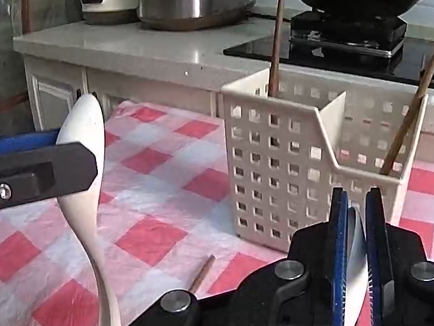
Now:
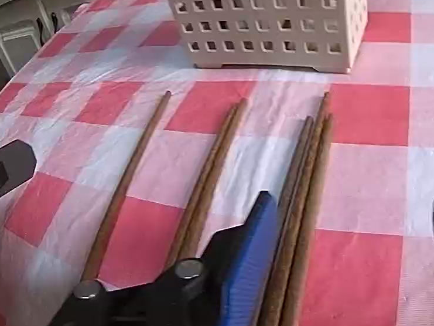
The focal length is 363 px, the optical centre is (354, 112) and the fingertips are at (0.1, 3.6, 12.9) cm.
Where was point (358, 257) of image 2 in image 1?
out of view
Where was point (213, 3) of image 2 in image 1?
[271, 198]
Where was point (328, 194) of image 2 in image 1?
out of view
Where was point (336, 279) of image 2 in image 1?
out of view
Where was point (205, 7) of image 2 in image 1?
[262, 198]
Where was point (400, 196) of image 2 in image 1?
out of view
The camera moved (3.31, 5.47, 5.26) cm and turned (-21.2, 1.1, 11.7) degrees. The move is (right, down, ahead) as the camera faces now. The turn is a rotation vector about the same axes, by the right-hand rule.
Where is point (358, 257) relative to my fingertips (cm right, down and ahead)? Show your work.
Match in image 1: out of view, so can't triangulate
Depth ≈ 15.9 cm
Right of the camera ≈ 0.2 cm
Down from the camera ≈ 6.7 cm
Offset = (right, down, depth) - fingertips = (0.2, 6.7, 15.9) - (0.1, 3.6, 12.9) = (0.1, 3.1, 3.0) cm
If I closed now, would that point be between the fingertips? no
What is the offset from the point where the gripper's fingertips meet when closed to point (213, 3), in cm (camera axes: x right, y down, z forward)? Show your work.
Match in image 1: (271, 198)
Lens distortion: too large to triangulate
Depth ≈ 24.2 cm
Right of the camera ≈ -10.3 cm
Down from the camera ≈ -7.9 cm
Offset = (right, down, depth) - fingertips = (-10.3, -7.9, 24.2) - (0.1, 3.6, 12.9) = (-10.4, -11.5, 11.3) cm
If I closed now, would that point be between the fingertips? no
